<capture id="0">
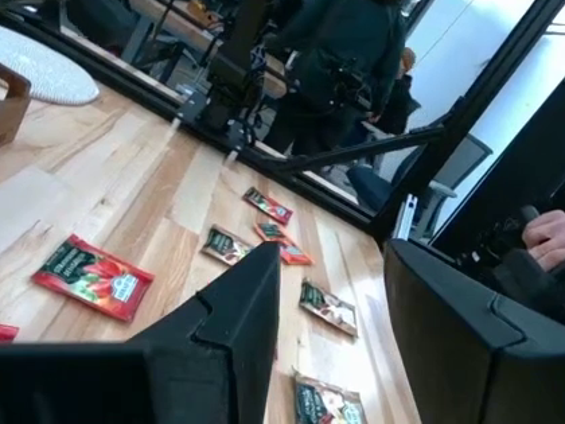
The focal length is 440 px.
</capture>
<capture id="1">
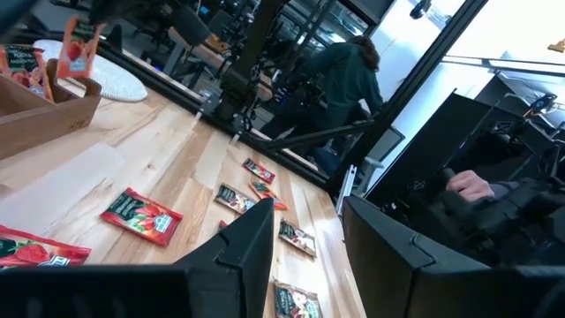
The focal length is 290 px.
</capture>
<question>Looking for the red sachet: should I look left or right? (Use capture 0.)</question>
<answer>left</answer>
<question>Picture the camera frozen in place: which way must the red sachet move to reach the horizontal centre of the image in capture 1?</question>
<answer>right</answer>
